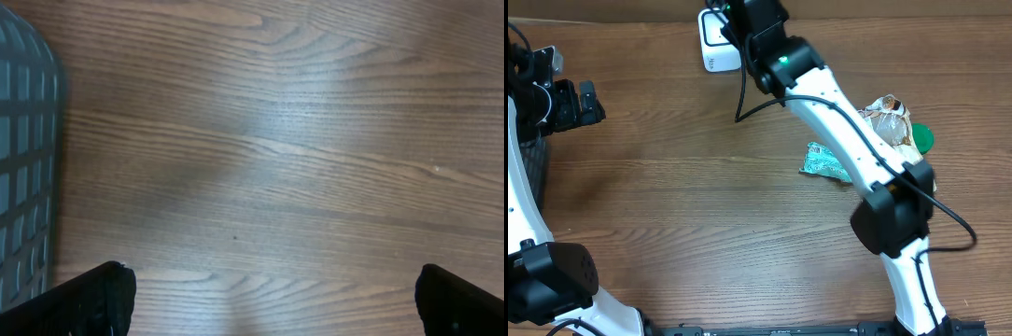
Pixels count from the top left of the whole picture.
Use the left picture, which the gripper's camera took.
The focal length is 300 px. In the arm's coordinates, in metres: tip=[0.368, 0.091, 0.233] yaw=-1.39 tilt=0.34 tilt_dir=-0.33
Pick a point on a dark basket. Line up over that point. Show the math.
Dark basket: at (11, 140)
Where the gripper would land: (234, 163)
Offset right in the picture ~ -0.151 m
Offset up in the picture ~ 0.033 m
Picture right, in the arm's axes = (cos(yaw), sin(yaw)) = (cos(-1.39), sin(-1.39)) = (0.180, -0.984)
Picture up, in the arm's axes = (-sin(yaw), cos(yaw)) = (0.984, 0.180)
Move = offset right * picture right + offset up * picture up = -0.151 * (0.180, -0.984) + 0.033 * (0.984, 0.180) = (0.005, 0.155) m
Goal = tip + move = (0.368, 0.091) + (0.005, 0.155) = (0.373, 0.246) m
Length of the move = sqrt(0.005**2 + 0.155**2) = 0.155 m
Lined up before the move (within 0.02 m)? 0.155 >= 0.02, so no
